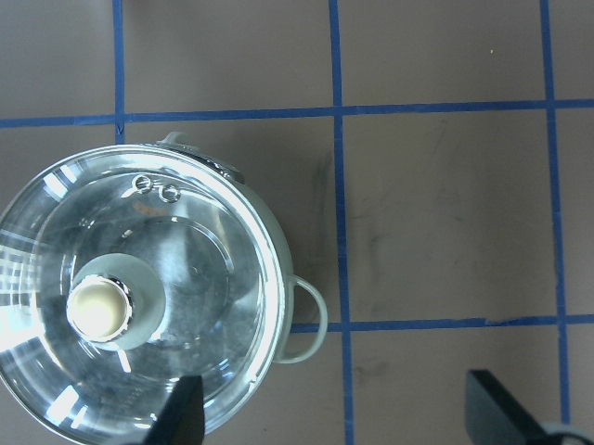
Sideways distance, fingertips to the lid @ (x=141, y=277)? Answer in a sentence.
I need to move sideways to line up with the lid @ (x=141, y=277), and the move is 124 millimeters to the left.
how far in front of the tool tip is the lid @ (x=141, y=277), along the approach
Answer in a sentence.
Moving straight along its axis, the tool tip reaches the level of the lid @ (x=141, y=277) after 145 millimeters.
